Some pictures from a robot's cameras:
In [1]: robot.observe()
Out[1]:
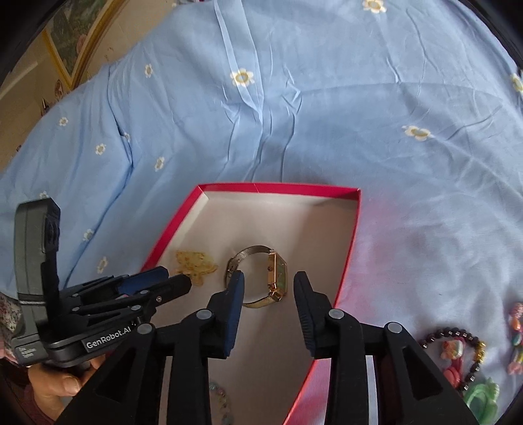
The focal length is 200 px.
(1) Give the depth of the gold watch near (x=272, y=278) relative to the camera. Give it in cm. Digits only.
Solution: 14.9
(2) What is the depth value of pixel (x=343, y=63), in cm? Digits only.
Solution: 24.9
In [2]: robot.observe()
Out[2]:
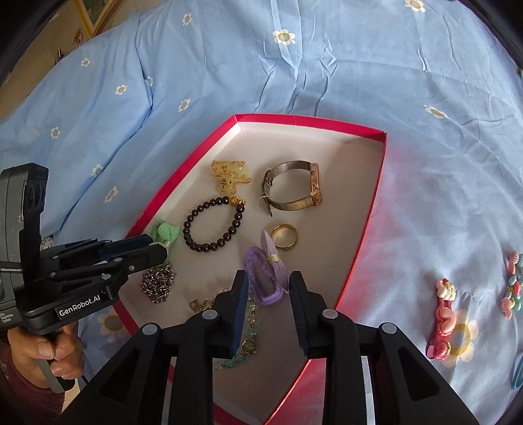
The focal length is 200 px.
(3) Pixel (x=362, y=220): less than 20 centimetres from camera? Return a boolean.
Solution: true
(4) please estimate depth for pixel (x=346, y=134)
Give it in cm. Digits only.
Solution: 20.1
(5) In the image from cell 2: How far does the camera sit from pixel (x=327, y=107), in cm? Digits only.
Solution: 24.9
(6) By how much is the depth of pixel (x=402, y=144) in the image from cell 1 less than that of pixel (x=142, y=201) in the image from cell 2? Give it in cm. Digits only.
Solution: 5.4
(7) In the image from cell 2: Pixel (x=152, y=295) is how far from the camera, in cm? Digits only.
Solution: 16.4
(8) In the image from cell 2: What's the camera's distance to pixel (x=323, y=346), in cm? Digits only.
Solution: 6.4
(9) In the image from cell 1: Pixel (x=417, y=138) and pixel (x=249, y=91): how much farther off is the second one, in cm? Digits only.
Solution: 13.6
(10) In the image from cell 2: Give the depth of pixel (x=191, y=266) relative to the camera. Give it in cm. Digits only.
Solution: 17.4
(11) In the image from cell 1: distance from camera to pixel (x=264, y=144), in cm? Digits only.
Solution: 32.5
